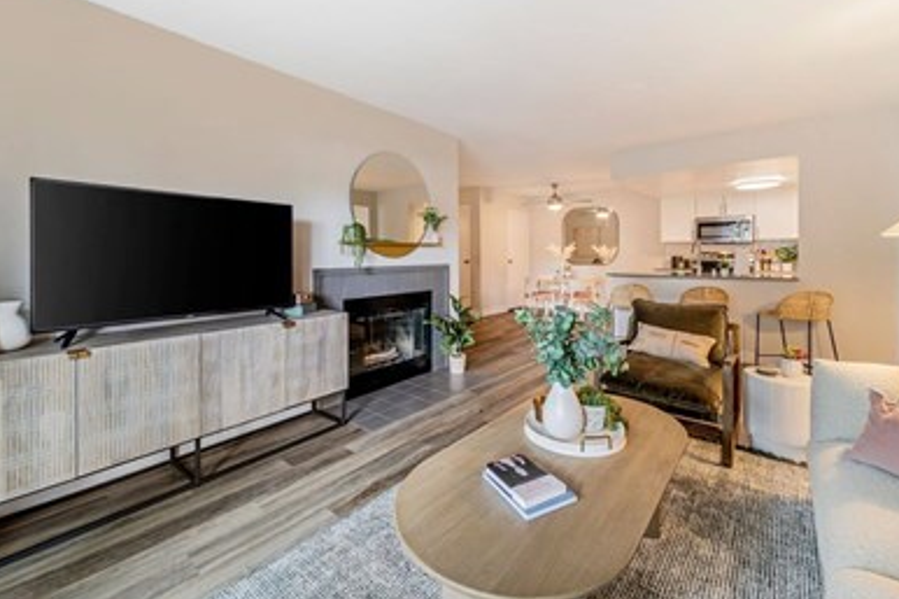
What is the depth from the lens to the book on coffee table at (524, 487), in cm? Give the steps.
Edges: (482, 473), (577, 500)
Real size across the line of sight ≈ 32.4 cm
Apparent size = sqrt((577 - 482)^2 + (500 - 473)^2) = 99 px
Focal length ≈ 410 px
Distance = focal length * real size / apparent size = 410 * 32.4 / 99 = 134.2 cm
